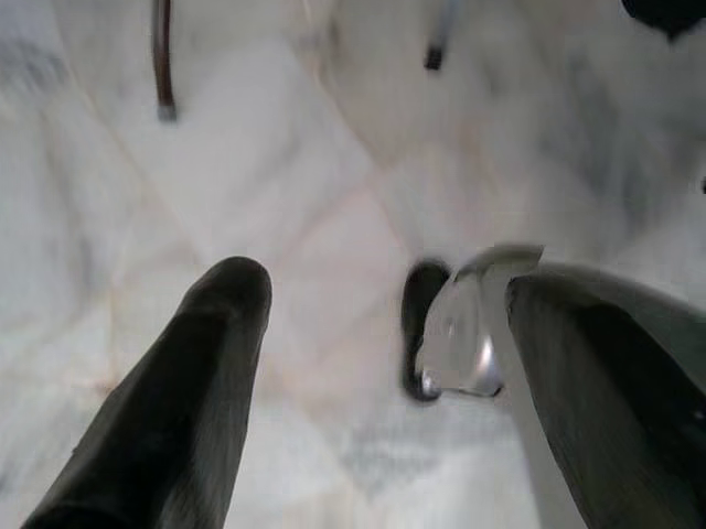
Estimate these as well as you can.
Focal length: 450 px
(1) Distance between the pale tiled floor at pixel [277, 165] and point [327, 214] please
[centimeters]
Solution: 9.8 cm
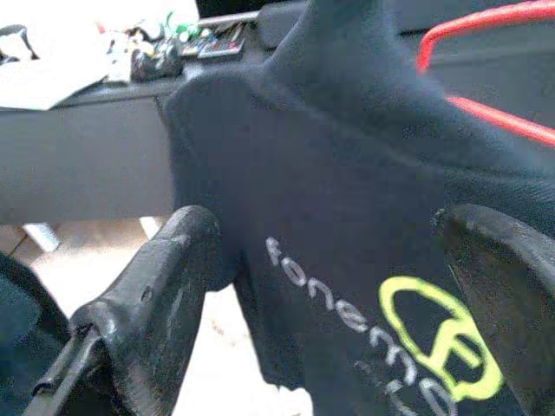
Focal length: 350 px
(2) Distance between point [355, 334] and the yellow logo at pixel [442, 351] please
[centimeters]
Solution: 6.5 cm
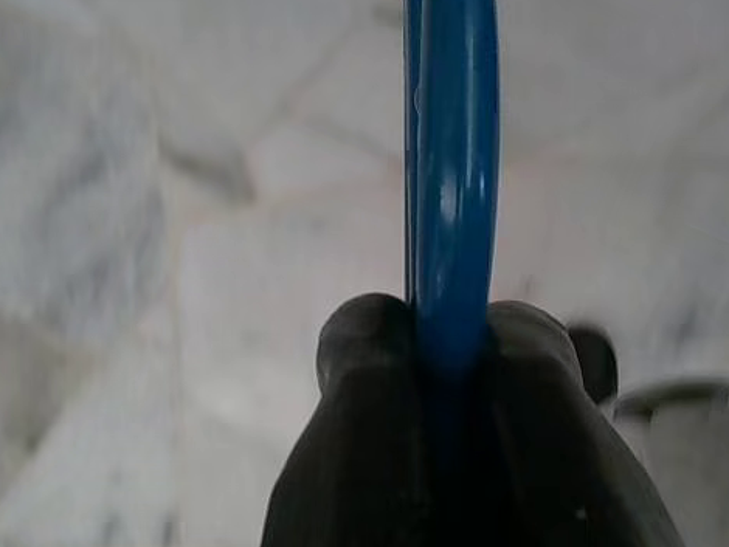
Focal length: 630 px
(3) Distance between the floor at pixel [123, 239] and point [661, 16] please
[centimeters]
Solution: 56.9 cm
